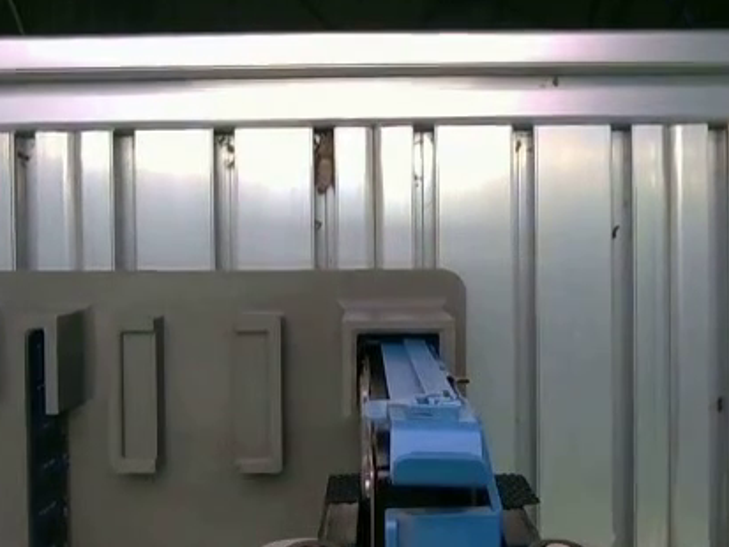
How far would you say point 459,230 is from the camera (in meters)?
0.280

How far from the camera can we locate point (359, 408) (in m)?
0.237

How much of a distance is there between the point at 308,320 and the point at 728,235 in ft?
0.567

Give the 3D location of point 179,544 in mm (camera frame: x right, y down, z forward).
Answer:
(-72, 105, 279)

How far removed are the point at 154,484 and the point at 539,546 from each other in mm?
196

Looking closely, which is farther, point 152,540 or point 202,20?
point 202,20

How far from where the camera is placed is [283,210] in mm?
279

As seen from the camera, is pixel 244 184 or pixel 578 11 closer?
pixel 244 184

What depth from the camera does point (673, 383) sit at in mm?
284

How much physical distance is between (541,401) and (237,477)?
0.124 meters

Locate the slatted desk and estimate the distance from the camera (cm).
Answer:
(701, 334), 28.2 cm

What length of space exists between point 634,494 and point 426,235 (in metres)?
0.135

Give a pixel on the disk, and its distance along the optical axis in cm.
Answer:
(426,510), 12.8 cm

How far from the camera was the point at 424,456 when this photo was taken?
0.428 ft

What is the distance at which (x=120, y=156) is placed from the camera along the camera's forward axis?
28.2 centimetres

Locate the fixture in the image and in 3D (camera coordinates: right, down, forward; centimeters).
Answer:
[189, 387], at (-6.7, 4.4, 27.4)

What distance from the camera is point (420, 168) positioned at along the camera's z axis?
11.03 inches

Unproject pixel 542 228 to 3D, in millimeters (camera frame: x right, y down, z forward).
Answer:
(72, -18, 280)

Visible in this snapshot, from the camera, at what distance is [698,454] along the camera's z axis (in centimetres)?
28.5
